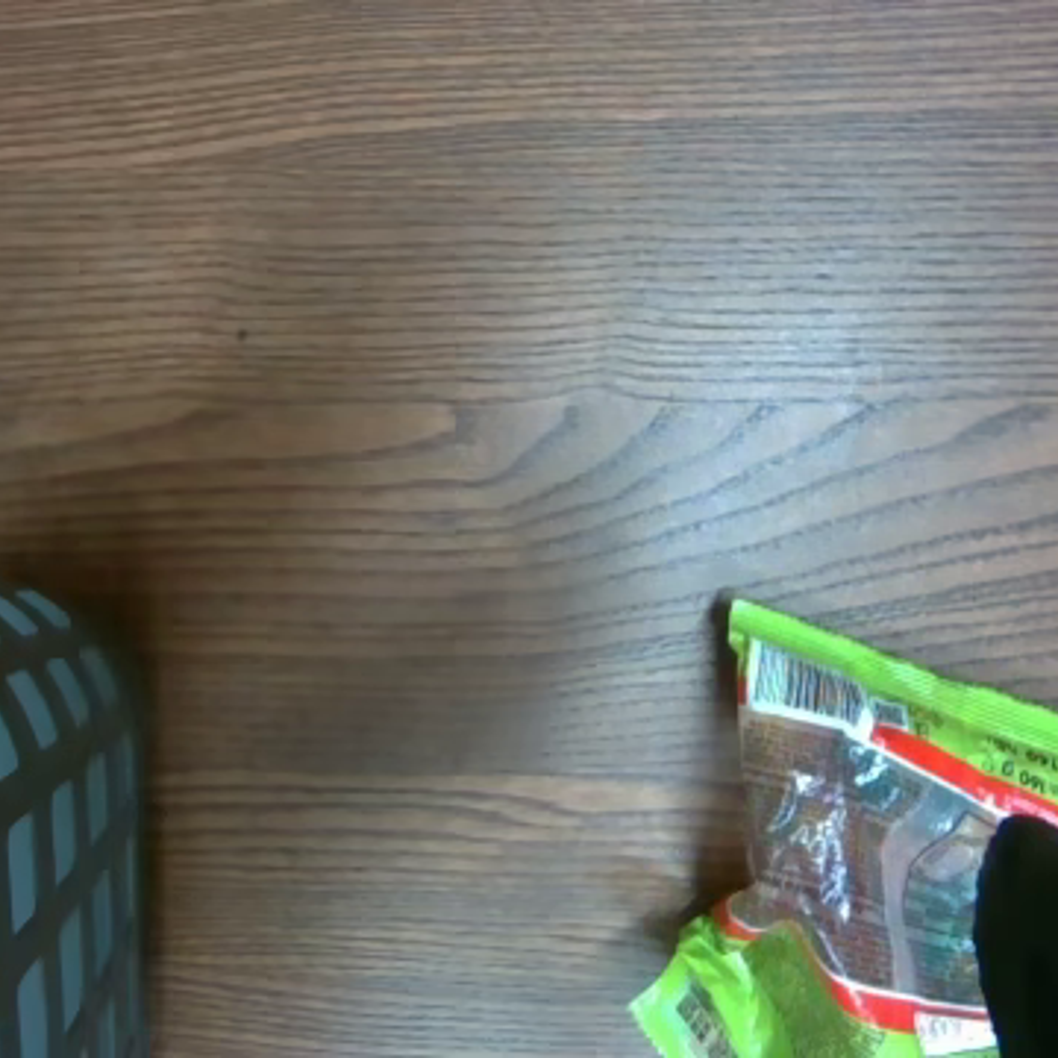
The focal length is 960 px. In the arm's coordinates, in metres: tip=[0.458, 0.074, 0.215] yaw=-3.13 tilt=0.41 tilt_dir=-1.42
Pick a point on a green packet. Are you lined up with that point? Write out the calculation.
Green packet: at (921, 824)
Spot straight below the gripper: (495, 602)
Offset right in the picture ≈ 0.124 m
Offset up in the picture ≈ -0.056 m
Picture right, in the arm's axes = (cos(yaw), sin(yaw)) = (cos(-3.13), sin(-3.13)) = (-1.000, -0.012)
Picture up, in the arm's axes = (-sin(yaw), cos(yaw)) = (0.012, -1.000)
Move = offset right × picture right + offset up × picture up = 0.124 × (-1.000, -0.012) + (-0.056) × (0.012, -1.000) = (-0.125, 0.055) m
Target = tip + move = (0.458, 0.074) + (-0.125, 0.055) = (0.333, 0.129) m
Distance to move = √((-0.125)² + 0.055²) = 0.137 m
Lined up (within 0.02 m)? 0.137 ≥ 0.02, so no
